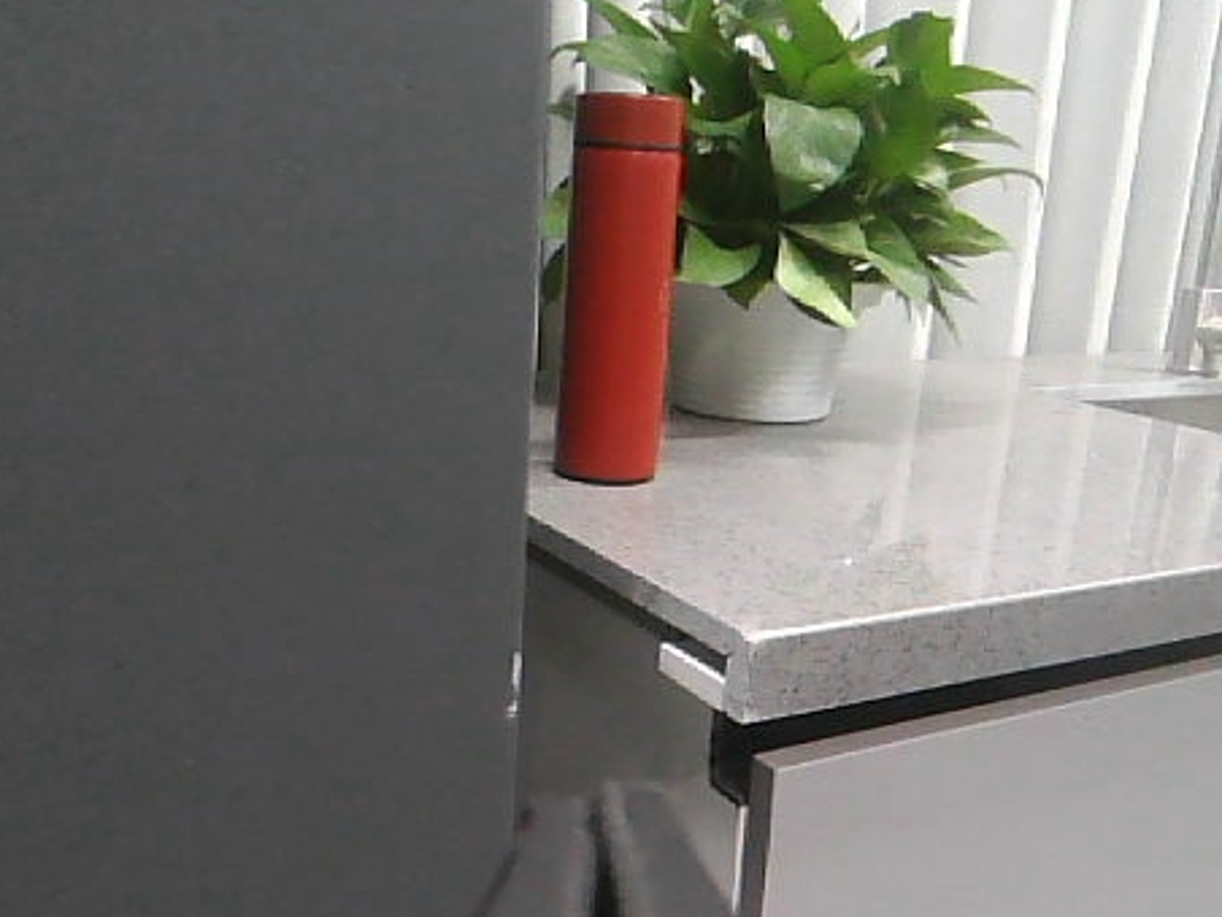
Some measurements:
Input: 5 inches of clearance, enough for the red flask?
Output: yes
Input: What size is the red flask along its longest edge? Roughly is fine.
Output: 10 inches
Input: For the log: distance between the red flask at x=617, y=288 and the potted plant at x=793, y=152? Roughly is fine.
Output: 8 inches
